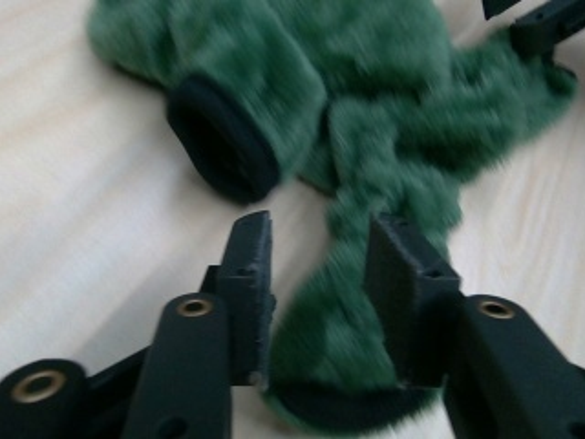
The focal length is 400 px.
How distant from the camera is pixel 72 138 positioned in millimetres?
153

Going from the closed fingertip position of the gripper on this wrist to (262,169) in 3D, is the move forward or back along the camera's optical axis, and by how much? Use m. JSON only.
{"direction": "forward", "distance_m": 0.022}

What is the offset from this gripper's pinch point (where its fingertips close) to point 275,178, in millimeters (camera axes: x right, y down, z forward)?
(-14, -22, 27)

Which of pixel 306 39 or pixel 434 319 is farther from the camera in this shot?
pixel 306 39

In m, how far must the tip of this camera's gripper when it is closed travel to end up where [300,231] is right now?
0.047

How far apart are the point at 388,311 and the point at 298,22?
123 millimetres

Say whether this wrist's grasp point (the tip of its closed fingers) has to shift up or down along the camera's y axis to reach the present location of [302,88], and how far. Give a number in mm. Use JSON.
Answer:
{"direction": "up", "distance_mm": 54}

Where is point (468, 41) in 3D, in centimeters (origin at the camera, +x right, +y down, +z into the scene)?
(11.7, -11.8, 26.3)

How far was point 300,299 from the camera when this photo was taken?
12.9 centimetres

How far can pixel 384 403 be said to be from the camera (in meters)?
0.112

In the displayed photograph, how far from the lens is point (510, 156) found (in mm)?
218

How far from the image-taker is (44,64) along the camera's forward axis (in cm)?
16.6

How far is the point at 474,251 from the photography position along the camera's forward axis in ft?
0.591

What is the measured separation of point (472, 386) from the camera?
0.066 m

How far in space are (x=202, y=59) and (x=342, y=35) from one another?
5.8cm

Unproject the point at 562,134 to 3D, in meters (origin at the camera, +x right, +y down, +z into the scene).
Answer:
(0.162, -0.051, 0.239)

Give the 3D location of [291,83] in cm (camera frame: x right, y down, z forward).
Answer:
(0.0, -4.7, 13.8)

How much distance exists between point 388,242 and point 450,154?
0.095 meters

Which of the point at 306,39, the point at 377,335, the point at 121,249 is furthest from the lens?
the point at 306,39

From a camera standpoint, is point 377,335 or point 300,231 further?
point 300,231

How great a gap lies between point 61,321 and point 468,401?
11.7 cm

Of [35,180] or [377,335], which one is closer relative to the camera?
[377,335]

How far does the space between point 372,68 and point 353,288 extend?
92 mm

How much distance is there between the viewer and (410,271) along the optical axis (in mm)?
77

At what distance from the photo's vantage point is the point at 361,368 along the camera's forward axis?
0.385 feet

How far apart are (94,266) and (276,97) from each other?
85mm

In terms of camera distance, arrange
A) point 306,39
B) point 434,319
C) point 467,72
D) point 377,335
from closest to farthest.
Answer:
point 434,319, point 377,335, point 306,39, point 467,72
